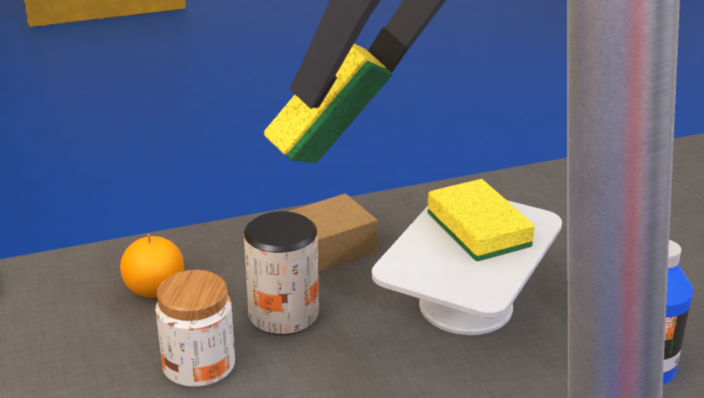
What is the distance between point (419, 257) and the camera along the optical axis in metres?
1.052

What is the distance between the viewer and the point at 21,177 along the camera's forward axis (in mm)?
2623

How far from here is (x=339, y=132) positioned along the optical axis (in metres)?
0.813

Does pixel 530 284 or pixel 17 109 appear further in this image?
pixel 17 109

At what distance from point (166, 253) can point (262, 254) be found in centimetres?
13.6

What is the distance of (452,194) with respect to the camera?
1105mm

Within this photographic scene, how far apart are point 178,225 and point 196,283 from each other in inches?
57.73

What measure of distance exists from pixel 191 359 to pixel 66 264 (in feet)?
0.912

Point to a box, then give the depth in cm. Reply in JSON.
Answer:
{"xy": [341, 230], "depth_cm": 116.5}

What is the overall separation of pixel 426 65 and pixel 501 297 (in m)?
2.301

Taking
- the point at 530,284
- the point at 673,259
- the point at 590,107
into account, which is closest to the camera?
the point at 590,107

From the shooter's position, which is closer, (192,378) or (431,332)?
(192,378)

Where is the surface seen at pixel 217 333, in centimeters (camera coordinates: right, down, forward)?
(-12.6, 12.7, 97.6)

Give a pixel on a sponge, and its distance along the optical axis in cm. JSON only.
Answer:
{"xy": [334, 113], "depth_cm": 76.4}

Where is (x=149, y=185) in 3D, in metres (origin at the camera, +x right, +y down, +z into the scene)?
(-0.506, -0.034, 2.593)

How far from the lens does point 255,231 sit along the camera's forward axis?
103.9cm

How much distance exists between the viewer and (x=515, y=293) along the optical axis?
1.001 m

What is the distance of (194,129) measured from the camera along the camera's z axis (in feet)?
9.368

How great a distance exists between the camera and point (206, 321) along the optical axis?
96.5 cm
